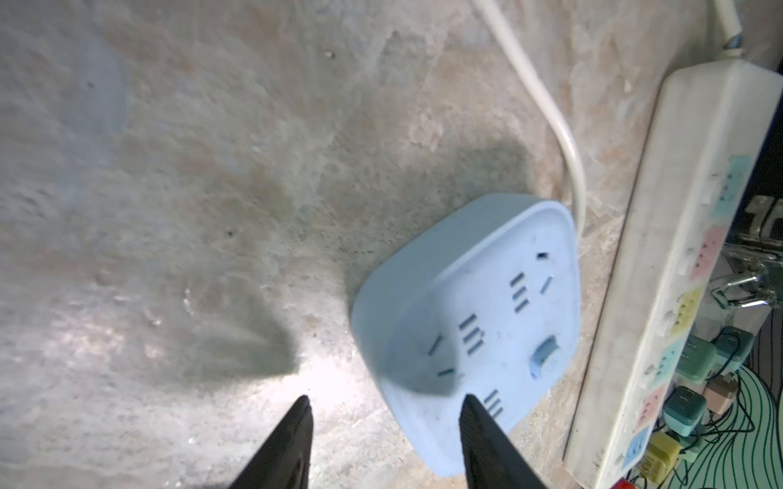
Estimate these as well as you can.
fingers-to-blue square socket block at (466, 316) vertical offset, gripper frame: Up 0.03 m
depth to the blue square socket block at (466, 316): 0.09 m
the blue square socket block at (466, 316) offset left or right of the fingertips: Right 0.03 m
